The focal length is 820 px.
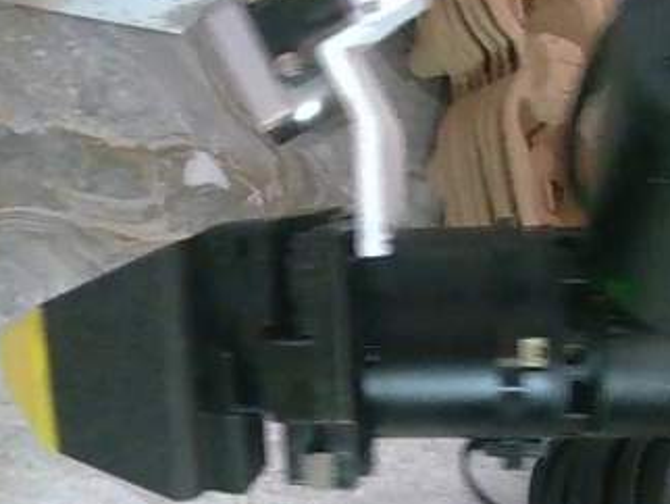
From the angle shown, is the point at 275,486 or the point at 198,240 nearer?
the point at 198,240

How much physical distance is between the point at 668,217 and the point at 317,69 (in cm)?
9.8

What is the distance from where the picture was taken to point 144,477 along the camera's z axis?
0.188m

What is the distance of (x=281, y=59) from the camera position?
0.673 ft

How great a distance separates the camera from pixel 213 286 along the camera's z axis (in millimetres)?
189

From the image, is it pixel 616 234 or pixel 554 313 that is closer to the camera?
pixel 616 234

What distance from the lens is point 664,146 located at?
0.131m

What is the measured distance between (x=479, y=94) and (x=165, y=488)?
10.77 inches

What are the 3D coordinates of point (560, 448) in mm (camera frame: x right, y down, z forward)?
(127, 111, 447)

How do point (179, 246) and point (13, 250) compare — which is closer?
point (179, 246)

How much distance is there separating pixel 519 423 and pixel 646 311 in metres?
0.047

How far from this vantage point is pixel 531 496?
1.444 ft

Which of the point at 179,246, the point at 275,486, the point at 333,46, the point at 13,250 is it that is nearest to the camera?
the point at 179,246

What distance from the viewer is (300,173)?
409 millimetres

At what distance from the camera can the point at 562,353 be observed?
0.612 feet

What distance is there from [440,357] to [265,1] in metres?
0.097

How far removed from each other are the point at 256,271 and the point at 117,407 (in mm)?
45

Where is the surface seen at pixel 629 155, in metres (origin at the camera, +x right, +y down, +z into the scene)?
(0.051, -0.017, 0.140)

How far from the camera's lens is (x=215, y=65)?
39.7cm

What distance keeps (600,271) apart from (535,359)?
2.9cm

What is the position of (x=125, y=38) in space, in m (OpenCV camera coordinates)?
(-0.092, -0.094, 0.374)

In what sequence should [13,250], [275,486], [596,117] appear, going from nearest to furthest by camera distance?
1. [596,117]
2. [13,250]
3. [275,486]

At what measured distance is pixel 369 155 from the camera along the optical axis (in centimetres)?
20.7
